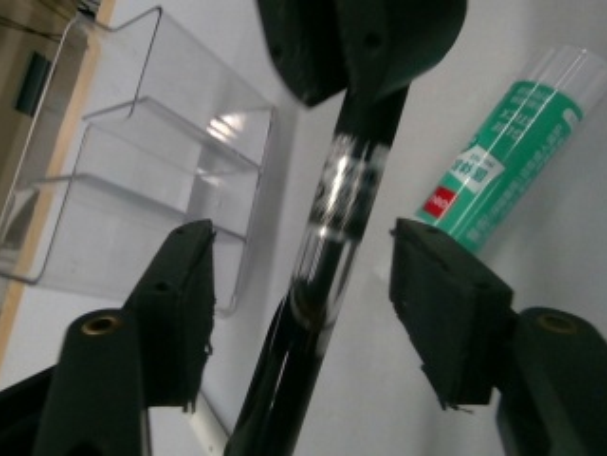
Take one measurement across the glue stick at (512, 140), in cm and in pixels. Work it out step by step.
True span ≈ 2.3 cm
Edge pixels: (487, 120), (543, 165)
Span in the image = √((543 − 487)² + (165 − 120)²) = 72 px
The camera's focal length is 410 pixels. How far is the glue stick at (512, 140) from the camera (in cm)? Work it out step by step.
Distance from the camera = focal length × true span / span in the image = 410 × 2.3 / 72 = 13.1 cm
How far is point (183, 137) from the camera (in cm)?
18.9
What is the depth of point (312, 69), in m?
0.076
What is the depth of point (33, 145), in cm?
19.5
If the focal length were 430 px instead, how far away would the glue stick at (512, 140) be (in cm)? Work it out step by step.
Distance from the camera = focal length × true span / span in the image = 430 × 2.3 / 72 = 13.7 cm
